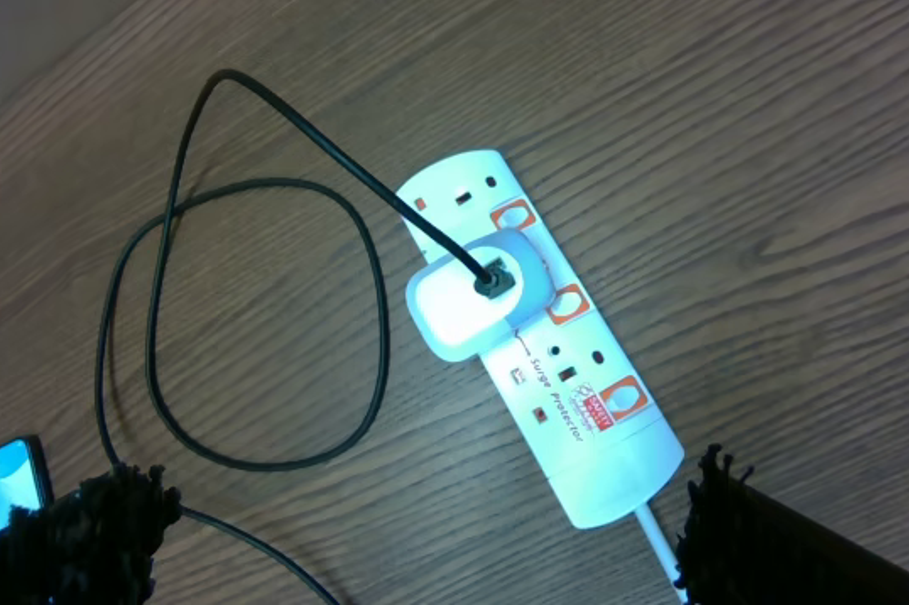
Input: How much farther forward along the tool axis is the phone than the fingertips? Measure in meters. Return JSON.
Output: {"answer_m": 0.222}
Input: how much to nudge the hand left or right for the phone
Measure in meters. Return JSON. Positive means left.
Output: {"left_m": 0.305}
